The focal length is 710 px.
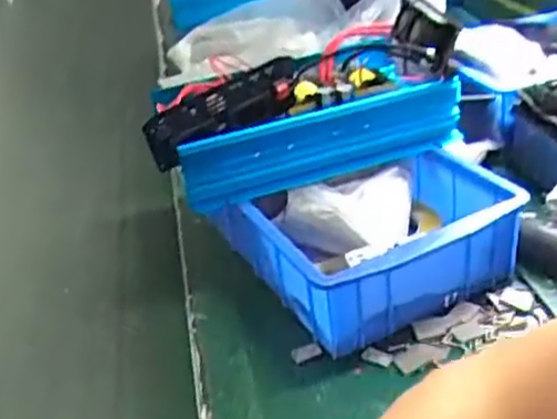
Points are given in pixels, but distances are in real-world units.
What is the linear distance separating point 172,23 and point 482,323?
3.150 feet

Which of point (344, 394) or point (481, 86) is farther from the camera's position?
point (481, 86)

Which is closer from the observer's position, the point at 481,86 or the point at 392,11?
the point at 481,86

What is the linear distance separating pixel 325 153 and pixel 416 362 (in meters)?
0.20

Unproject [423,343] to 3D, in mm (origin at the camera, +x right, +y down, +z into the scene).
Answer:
(114, 105, 548)

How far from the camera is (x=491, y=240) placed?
54.8cm

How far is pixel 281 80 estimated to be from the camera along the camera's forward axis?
1.953 ft

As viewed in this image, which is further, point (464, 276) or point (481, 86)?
point (481, 86)

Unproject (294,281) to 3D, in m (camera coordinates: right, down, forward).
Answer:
(0.013, 0.056, 0.554)

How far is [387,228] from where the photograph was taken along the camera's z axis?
63.8 centimetres

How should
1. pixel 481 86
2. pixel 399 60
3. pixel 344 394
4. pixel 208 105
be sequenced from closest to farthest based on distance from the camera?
pixel 344 394
pixel 208 105
pixel 399 60
pixel 481 86

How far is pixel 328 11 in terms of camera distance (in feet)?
3.41

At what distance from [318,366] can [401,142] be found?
229mm

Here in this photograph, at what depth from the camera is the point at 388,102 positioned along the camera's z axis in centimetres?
62.2

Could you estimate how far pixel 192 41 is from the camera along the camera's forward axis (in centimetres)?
111.8

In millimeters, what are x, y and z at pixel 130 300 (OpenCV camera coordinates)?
(-136, 84, 653)

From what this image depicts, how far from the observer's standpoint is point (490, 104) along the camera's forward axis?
2.490 ft

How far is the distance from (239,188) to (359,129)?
120 millimetres

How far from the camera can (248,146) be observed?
1.970ft

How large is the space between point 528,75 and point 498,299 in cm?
28.0

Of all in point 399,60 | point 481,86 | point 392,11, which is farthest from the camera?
point 392,11

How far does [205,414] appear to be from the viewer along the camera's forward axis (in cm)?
52.2
